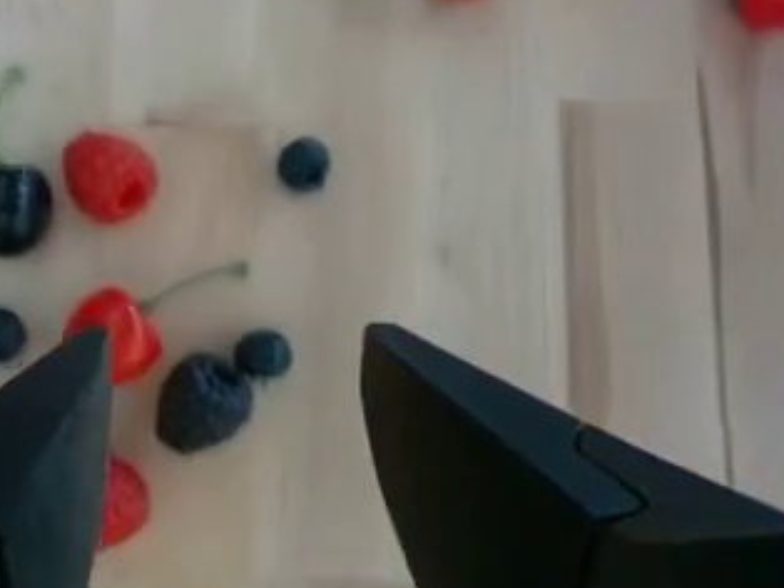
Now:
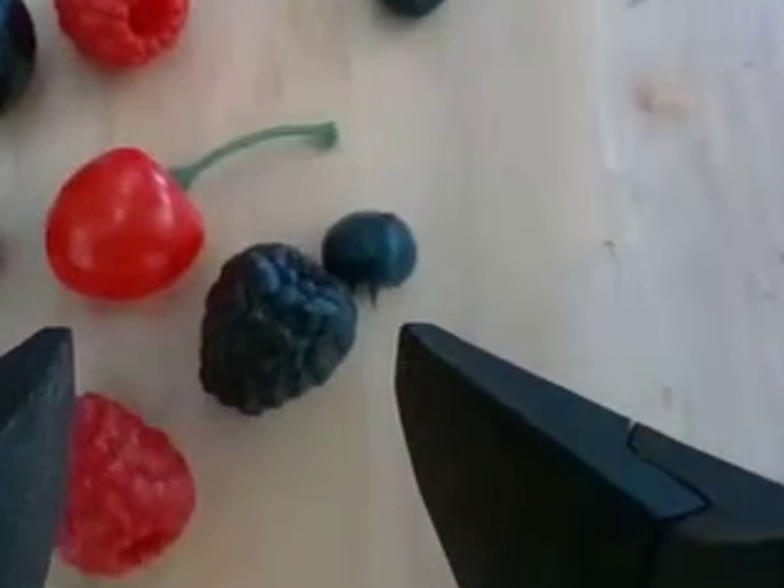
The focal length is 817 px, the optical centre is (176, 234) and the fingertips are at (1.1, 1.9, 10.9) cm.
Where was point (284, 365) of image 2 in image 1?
[207, 430]
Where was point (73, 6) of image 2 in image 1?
[80, 189]
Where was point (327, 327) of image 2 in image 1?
[233, 411]
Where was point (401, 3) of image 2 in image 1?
[296, 183]
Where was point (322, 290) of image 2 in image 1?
[231, 388]
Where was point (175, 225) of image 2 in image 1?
[144, 342]
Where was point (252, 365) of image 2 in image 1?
[188, 430]
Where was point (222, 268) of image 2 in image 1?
[172, 369]
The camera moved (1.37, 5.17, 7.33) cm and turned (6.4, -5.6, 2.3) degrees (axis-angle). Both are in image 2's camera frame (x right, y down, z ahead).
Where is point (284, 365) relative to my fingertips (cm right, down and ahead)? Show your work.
In image 1: (207, 430)
Lens distortion: small
Corrected for the turn = (207, 430) rotated by (-6.4, 5.6, -2.3) degrees = (300, 529)
Parallax in y = 529 - 365 = 164 px
Pixels from centre = 529 - 234 = 295 px
Depth = (focal length · move down - pixels from centre · move ahead) / parallax = (817 · 5.17 - 295 · 7.33) / 164 = (4223.89 - 2162.35) / 164 = 2061.54 / 164 = 12.6 cm
Right of the camera = (x - centre x) · depth / focal length = (284 - 176) · 12.6 / 817 = 1.7 cm
Down from the camera = (y - centre y) · depth / focal length = (365 - 234) · 12.6 / 817 = 2.0 cm
From the fingertips = (right, down, depth) - fingertips = (1.7, 2.0, 12.6) - (1.1, 1.9, 10.9) = (0.6, 0.1, 1.7) cm
Would closing now pinch that exact spot? no
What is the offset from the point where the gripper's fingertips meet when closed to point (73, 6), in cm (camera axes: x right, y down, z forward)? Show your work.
In image 1: (80, 189)
Lens distortion: small
Corrected for the turn = (80, 189) rotated by (-6.4, 5.6, -2.3) degrees = (160, 283)
Parallax in y = 283 - 6 = 277 px
Pixels from centre = 283 - 234 = 49 px
Depth = (focal length · move down - pixels from centre · move ahead) / parallax = (817 · 5.17 - 49 · 7.33) / 277 = (4223.89 - 359.17) / 277 = 3864.72 / 277 = 14.0 cm
Right of the camera = (x - centre x) · depth / focal length = (73 - 176) · 14.0 / 817 = -1.8 cm
Down from the camera = (y - centre y) · depth / focal length = (6 - 234) · 14.0 / 817 = -3.9 cm
From the fingertips = (right, down, depth) - fingertips = (-1.8, -3.9, 14.0) - (1.1, 1.9, 10.9) = (-2.9, -5.8, 3.1) cm
Would closing now pinch that exact spot? no
